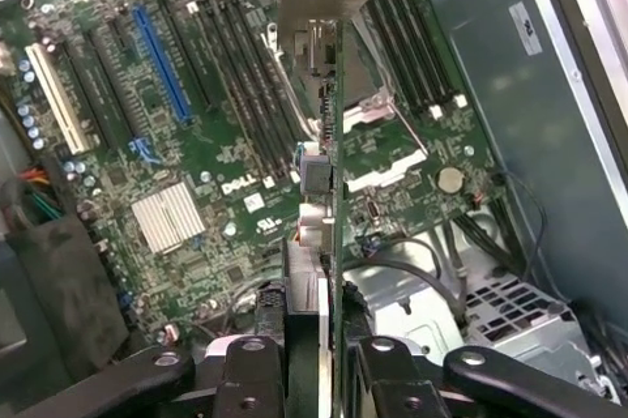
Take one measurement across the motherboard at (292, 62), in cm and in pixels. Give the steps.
Actual size: about 30.6 cm
Endpoints: (59, 168), (427, 1)
Apparent size = sqrt((427 - 59)^2 + (168 - 1)^2) = 404 px
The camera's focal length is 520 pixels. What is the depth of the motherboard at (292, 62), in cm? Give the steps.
Depth = focal length * actual size / apparent size = 520 * 30.6 / 404 = 39.4 cm
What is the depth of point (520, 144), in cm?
34.9
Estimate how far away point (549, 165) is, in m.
0.319
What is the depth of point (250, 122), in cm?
39.2
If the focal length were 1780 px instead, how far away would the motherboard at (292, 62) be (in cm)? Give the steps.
Depth = focal length * actual size / apparent size = 1780 * 30.6 / 404 = 134.8 cm
